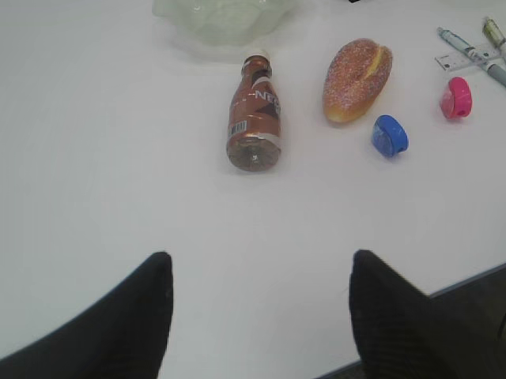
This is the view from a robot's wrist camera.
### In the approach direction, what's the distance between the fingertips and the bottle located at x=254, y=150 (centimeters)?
Along where the gripper points, the separation between its tips and the bottle located at x=254, y=150 is 27.8cm.

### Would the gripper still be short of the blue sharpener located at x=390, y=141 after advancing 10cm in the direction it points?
Yes.

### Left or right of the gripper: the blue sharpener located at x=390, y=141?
The blue sharpener located at x=390, y=141 is positioned to the gripper's right.

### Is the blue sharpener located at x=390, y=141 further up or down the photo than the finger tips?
The blue sharpener located at x=390, y=141 is further up in the photo.

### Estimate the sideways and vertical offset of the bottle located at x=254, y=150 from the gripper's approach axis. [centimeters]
The in-plane displacement from the gripper axis to the bottle located at x=254, y=150 amounts to 0.3cm left and 4.4cm down.

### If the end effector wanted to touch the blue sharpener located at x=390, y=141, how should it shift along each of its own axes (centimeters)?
The TCP reaches the blue sharpener located at x=390, y=141 after a tool-frame translation of 13.3cm right, 3.5cm down and 27.6cm forward.

